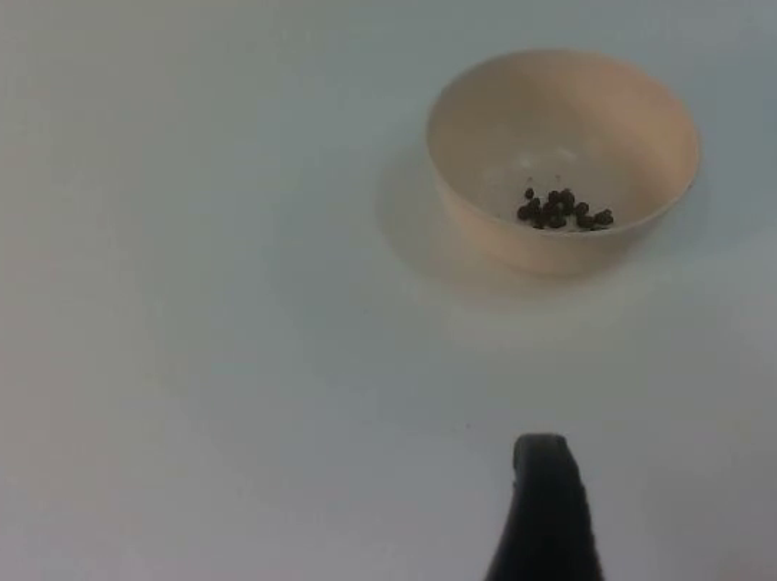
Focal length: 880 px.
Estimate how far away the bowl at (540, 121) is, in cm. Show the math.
True span ≈ 13.9 cm
Edges: (466, 235), (640, 70)
Span in the image = √((640 - 466)² + (235 - 70)²) = 240 px
Distance = focal length · true span / span in the image = 880 · 13.9 / 240 = 51.0 cm
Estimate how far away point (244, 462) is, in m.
0.427
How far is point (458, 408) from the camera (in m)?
0.445
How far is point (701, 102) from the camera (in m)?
0.590
